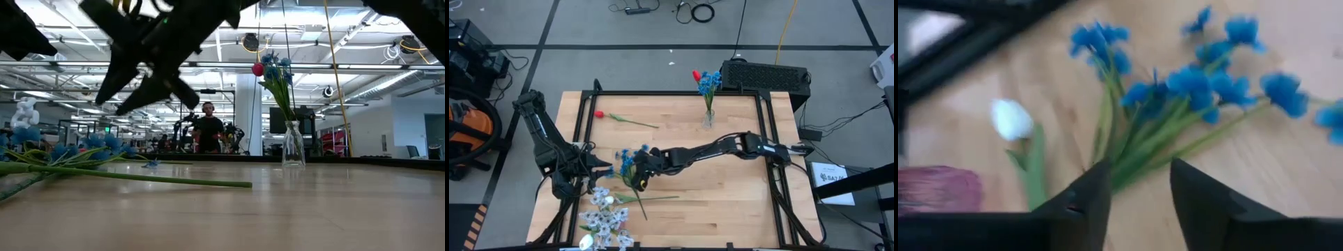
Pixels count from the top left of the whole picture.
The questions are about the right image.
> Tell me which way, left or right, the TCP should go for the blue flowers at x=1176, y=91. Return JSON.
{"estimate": "right"}
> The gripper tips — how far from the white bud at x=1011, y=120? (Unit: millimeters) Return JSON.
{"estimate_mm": 160}
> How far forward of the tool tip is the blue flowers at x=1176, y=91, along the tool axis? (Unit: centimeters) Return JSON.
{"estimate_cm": 6.7}
